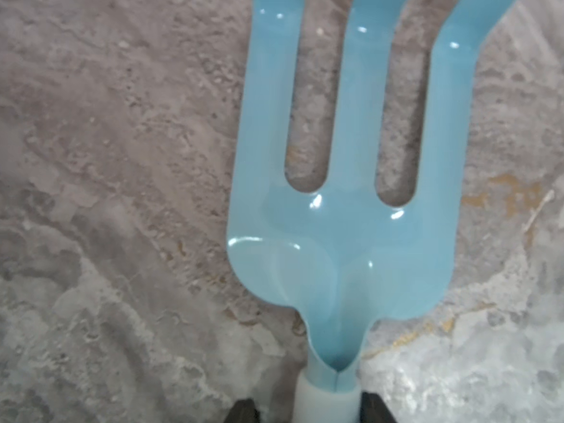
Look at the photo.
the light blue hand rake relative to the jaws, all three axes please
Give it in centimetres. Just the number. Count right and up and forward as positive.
(0.7, 3.9, 1.7)

